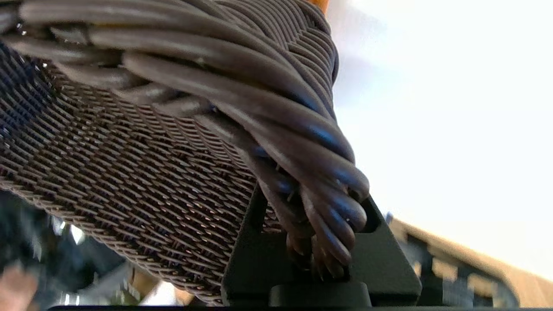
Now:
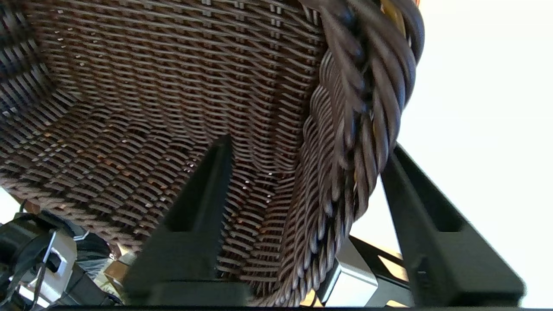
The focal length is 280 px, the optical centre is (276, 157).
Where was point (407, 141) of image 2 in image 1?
[375, 101]
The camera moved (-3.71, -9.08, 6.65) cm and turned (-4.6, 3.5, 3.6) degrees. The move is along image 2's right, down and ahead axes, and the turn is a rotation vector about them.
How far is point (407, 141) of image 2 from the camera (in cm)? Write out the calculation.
Match in image 1: (375, 101)
Lens distortion: small
With the camera's turn undone = (375, 101) rotated by (4.6, -3.5, -3.6) degrees = (354, 73)
Parallax in y = 73 - 141 = -68 px
Pixels from centre = 73 - 157 = -84 px
Depth = (focal length * move down - pixels from centre * move ahead) / parallax = (280 * (-9.08) - (-84) * 6.65) / (-68) = (-2542.4 - (-558.6)) / (-68) = -1983.8 / (-68) = 29.2 cm
